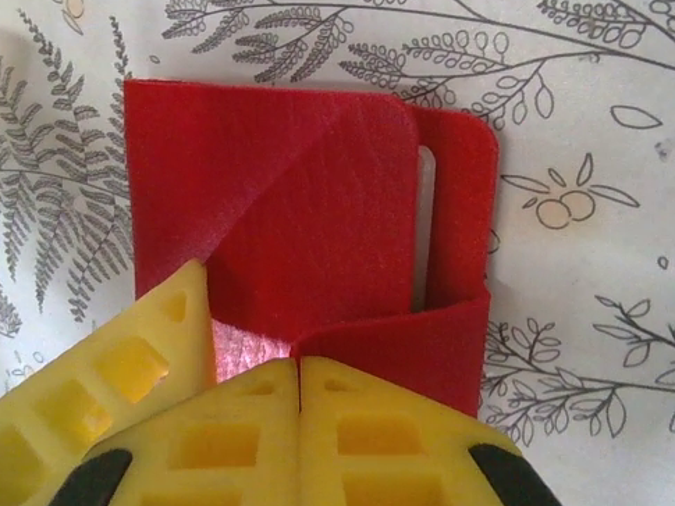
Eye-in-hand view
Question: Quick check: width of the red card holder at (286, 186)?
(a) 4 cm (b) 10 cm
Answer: a

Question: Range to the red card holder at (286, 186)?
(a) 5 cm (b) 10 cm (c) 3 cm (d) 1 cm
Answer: b

